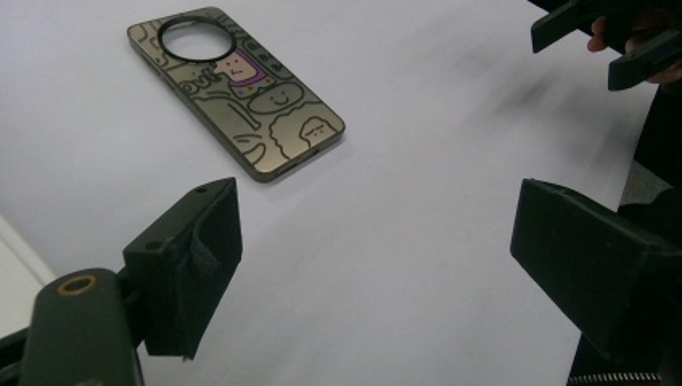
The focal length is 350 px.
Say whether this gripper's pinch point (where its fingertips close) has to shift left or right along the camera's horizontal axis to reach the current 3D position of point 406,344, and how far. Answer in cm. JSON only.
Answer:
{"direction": "right", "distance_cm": 2.5}

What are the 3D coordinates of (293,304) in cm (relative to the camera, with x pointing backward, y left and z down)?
(-18.3, 2.4, 5.9)

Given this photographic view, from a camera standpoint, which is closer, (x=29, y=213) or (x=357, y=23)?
(x=29, y=213)

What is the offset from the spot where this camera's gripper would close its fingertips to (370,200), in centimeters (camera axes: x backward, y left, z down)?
(-11.9, -1.0, -0.1)

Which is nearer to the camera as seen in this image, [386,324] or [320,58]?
[386,324]

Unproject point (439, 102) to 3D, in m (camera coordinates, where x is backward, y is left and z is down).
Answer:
(-0.309, -0.089, -0.080)

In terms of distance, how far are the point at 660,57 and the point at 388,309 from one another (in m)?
0.23

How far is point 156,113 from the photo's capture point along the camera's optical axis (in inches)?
9.04

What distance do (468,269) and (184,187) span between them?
7.16 inches

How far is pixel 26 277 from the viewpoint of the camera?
15.9 cm

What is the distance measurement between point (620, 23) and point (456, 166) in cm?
17.9

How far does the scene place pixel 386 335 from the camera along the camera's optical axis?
0.608 feet

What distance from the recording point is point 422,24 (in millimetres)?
374

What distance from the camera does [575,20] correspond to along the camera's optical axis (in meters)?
0.28

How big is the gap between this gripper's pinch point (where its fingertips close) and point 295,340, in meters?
0.10

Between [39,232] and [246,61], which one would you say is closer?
[39,232]

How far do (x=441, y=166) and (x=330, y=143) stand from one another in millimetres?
87

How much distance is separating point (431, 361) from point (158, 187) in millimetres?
180

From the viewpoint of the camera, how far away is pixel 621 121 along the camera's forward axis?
35.7 centimetres

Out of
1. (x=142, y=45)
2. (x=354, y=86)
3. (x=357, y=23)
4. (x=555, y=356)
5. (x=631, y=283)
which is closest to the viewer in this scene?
(x=631, y=283)

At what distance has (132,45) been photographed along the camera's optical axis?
0.25 meters

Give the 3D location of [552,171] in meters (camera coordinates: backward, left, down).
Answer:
(-0.292, -0.180, -0.018)

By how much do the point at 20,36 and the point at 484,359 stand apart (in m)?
0.36

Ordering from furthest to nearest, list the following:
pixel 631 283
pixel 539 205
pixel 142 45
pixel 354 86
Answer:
pixel 354 86 → pixel 142 45 → pixel 539 205 → pixel 631 283

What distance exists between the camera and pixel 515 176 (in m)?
0.28

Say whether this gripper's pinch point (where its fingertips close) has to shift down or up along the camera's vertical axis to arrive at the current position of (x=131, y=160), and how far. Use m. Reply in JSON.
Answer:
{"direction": "up", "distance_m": 0.026}

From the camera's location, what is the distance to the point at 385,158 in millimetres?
256
